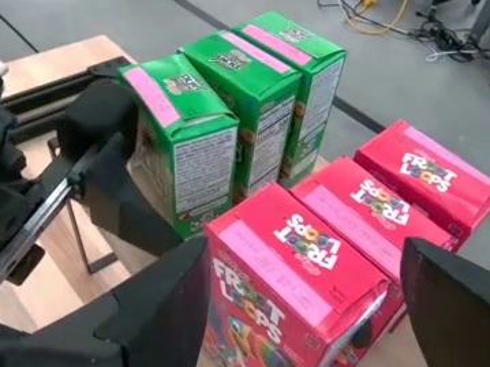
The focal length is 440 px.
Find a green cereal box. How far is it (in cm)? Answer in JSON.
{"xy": [254, 81], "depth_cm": 26.8}
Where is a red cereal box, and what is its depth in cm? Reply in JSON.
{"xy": [361, 208], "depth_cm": 20.7}
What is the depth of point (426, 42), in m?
2.62
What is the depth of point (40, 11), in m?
2.40
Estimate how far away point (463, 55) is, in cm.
254.8
